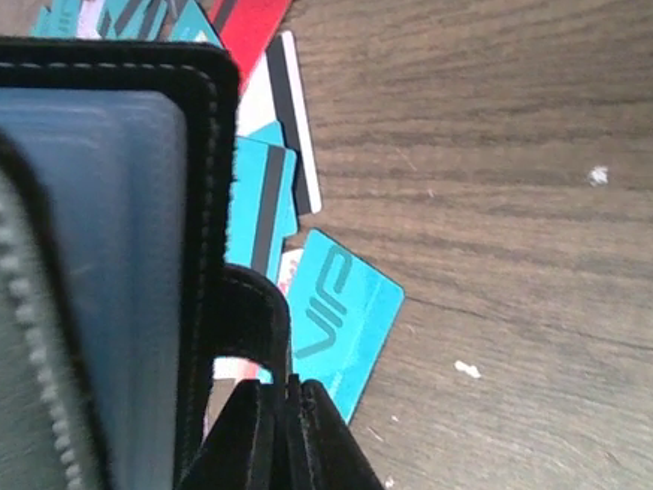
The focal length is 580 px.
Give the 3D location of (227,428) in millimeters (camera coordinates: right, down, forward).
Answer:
(-13, 23, 75)

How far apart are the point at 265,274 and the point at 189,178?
0.660 feet

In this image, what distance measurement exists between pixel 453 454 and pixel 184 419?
0.482 ft

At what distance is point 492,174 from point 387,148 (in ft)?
0.147

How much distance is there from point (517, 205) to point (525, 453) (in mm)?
80

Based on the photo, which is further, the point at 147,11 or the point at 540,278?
the point at 147,11

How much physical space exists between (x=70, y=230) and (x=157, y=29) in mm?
314

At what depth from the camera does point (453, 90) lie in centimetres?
21.0

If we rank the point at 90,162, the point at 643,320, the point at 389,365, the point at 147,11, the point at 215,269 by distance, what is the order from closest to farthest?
the point at 90,162
the point at 215,269
the point at 643,320
the point at 389,365
the point at 147,11

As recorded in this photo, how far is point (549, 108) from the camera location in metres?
0.188

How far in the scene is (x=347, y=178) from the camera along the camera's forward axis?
244 mm

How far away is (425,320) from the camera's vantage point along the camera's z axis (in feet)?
0.729

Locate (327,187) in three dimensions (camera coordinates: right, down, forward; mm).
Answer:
(0, -25, 251)

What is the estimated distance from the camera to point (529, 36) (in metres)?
0.190

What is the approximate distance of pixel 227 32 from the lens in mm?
292

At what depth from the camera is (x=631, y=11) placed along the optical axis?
0.559ft

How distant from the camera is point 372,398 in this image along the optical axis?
0.240 metres

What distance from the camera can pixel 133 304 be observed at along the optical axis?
0.242 feet

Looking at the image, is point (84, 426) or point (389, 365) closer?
point (84, 426)

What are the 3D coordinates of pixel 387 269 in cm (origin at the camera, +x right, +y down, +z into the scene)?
(2.3, 0.9, 23.3)

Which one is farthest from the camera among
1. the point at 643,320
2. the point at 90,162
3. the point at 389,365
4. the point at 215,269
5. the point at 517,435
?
the point at 389,365

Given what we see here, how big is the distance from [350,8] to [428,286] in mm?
118

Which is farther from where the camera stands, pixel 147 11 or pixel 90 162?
pixel 147 11
